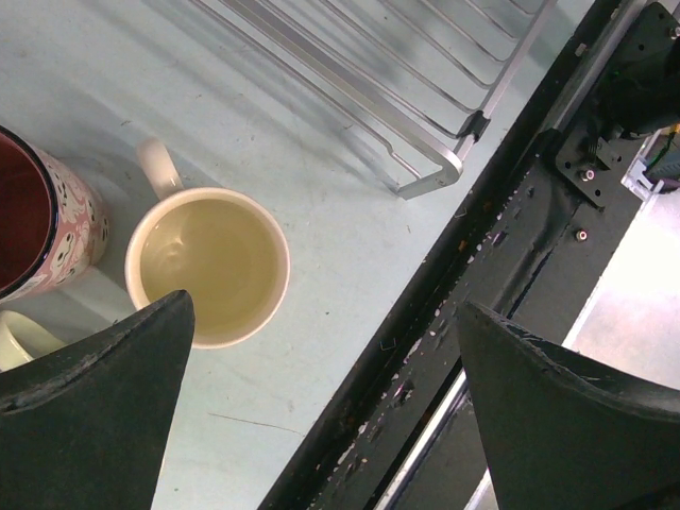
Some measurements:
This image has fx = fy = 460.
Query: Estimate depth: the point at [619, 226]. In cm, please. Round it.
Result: 43 centimetres.
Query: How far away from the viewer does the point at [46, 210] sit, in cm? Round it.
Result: 30 centimetres.
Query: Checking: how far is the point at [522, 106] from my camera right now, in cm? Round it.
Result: 41 centimetres.
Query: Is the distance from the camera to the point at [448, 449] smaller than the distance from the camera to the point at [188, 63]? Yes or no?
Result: No.
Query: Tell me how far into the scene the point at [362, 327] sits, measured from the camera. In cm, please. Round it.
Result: 37 centimetres.
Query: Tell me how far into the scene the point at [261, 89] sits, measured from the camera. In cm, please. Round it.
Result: 34 centimetres.
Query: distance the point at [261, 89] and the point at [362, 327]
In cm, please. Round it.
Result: 20 centimetres.
